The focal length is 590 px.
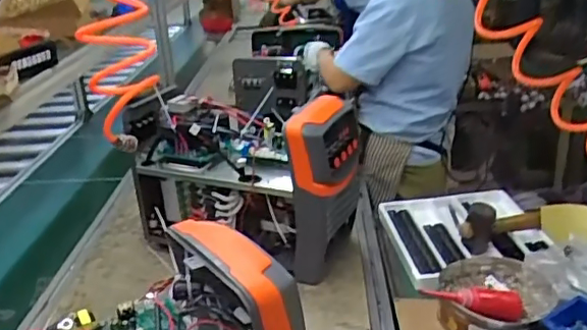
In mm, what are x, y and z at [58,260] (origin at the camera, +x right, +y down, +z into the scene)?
(-622, 252, 1556)

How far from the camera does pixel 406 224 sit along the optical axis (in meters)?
1.337

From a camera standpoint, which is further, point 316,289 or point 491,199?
point 491,199

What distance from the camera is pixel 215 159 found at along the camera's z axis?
1.226 meters

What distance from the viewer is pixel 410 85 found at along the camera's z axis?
156.2 cm

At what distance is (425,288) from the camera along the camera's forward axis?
1.095m

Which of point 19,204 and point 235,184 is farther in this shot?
point 19,204

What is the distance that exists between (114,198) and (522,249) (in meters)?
0.958

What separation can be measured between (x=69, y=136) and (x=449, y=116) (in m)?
1.271

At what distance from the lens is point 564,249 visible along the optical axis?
1.088 m

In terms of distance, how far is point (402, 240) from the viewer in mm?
1264

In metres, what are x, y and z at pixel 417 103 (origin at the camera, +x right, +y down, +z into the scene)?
(0.331, -0.165, 1.572)

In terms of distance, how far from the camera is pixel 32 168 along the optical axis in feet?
6.347

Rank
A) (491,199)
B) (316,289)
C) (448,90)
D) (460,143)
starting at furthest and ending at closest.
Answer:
(460,143) → (448,90) → (491,199) → (316,289)

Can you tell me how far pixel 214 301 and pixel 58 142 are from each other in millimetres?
1574

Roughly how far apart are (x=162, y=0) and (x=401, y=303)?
2.158 m

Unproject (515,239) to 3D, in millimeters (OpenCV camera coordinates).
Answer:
(470, 159, 1247)

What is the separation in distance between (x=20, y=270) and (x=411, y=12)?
4.006 ft

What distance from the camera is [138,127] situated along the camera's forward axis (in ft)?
4.140

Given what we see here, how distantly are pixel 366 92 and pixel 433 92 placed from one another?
182mm

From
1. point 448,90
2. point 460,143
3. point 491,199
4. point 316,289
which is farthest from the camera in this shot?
point 460,143

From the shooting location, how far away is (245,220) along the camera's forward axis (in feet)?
4.070
